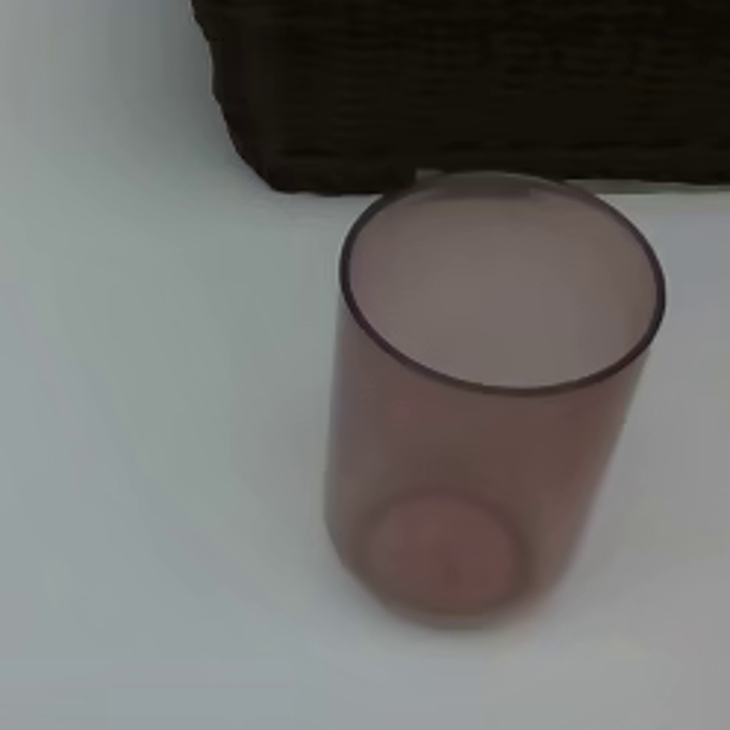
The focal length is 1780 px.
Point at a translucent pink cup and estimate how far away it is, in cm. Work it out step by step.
Pixel: (501, 292)
Edge pixels: (479, 619), (510, 176)
Size in the image = √((510 - 479)² + (619 - 176)²) = 444 px
True size ≈ 10.5 cm
Distance = focal length · true size / size in the image = 1780 · 10.5 / 444 = 42.1 cm
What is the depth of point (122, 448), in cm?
47.4
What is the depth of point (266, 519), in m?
0.460
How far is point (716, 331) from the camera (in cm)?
50.1
